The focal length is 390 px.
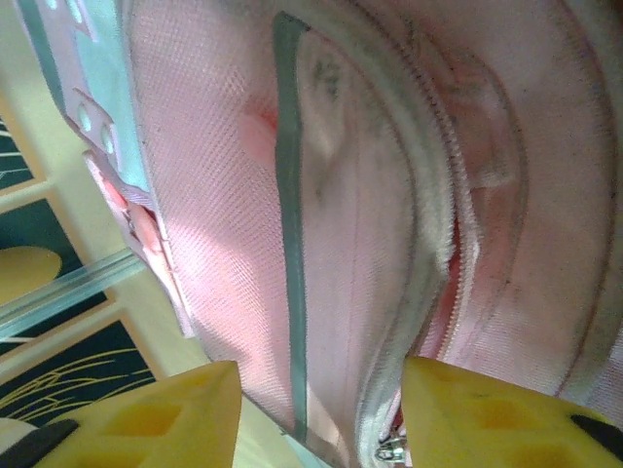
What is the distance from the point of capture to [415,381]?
82mm

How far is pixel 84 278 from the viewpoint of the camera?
2.300 ft

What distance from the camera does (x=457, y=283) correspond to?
86 millimetres

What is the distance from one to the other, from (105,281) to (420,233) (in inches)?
30.09

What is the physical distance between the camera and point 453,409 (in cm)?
6.6

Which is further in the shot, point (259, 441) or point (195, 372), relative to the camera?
point (259, 441)

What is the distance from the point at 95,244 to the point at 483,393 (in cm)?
72.2

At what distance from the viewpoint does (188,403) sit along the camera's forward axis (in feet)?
0.23

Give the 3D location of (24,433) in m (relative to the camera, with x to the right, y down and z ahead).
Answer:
(-0.444, 0.302, 0.591)

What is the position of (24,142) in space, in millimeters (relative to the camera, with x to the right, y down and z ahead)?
(-328, -109, 436)

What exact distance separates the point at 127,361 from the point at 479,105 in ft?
2.43

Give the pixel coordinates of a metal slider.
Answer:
(388, 448)

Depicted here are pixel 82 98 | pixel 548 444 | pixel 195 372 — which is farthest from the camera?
pixel 82 98

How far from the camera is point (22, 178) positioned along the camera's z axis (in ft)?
1.55

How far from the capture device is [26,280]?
0.63m

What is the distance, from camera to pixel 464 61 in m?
0.07

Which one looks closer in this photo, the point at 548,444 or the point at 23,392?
the point at 548,444

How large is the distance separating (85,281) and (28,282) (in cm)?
8.7
